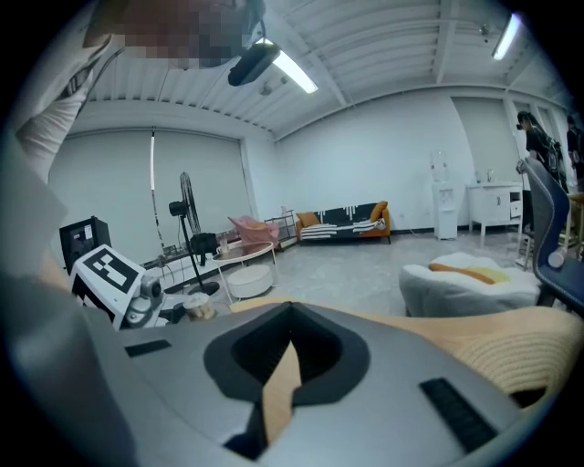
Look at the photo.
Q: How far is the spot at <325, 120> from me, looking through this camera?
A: I'd say 251.8 cm.
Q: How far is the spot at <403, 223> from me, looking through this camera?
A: I'd say 219.5 cm.
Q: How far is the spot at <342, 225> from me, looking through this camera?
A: I'd say 226.3 cm.
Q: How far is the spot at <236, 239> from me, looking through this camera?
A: I'd say 267.9 cm.
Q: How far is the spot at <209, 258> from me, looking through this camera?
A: I'd say 194.7 cm.
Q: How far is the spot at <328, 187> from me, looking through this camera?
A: I'd say 288.0 cm.
